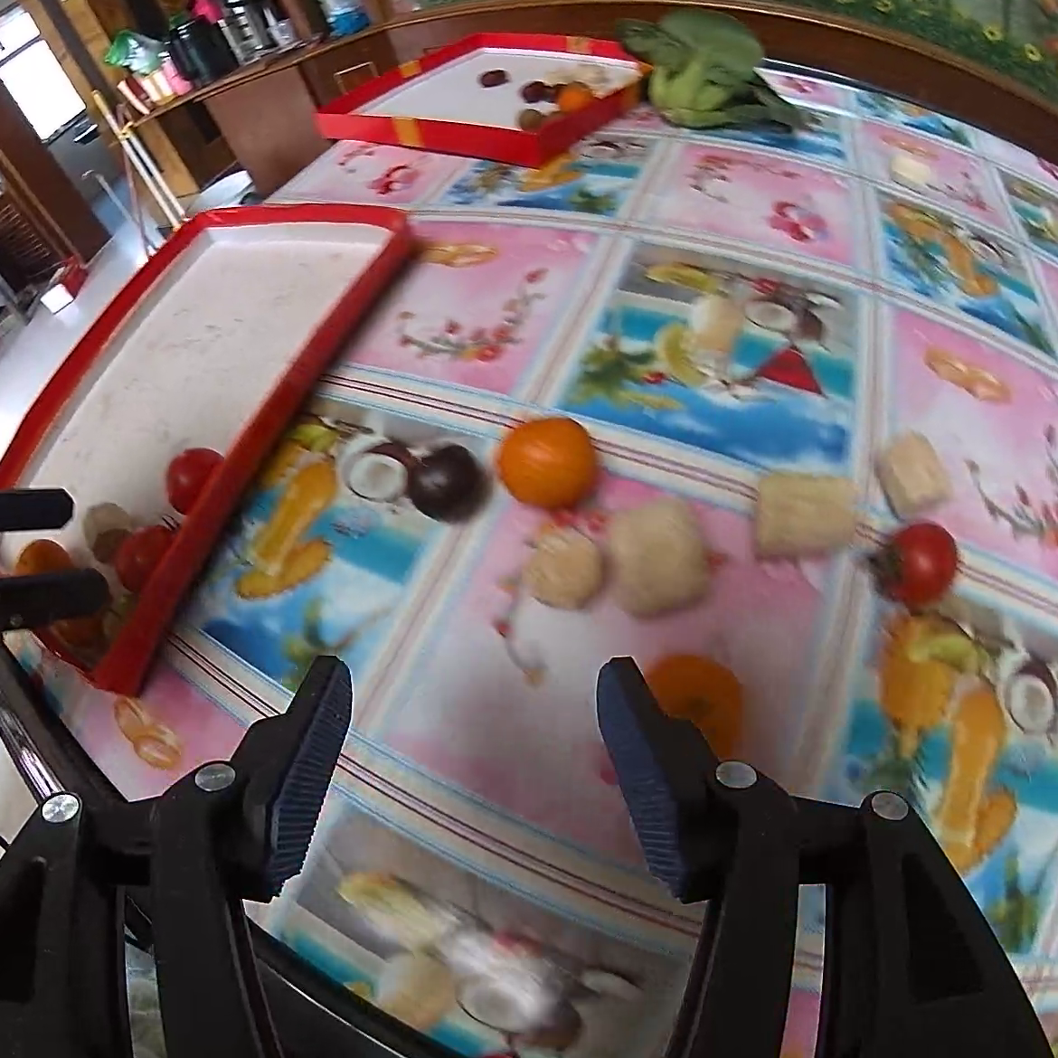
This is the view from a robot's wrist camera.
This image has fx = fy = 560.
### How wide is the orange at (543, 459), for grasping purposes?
around 35 millimeters

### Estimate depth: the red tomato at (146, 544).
around 212 millimeters

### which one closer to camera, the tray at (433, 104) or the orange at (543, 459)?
the orange

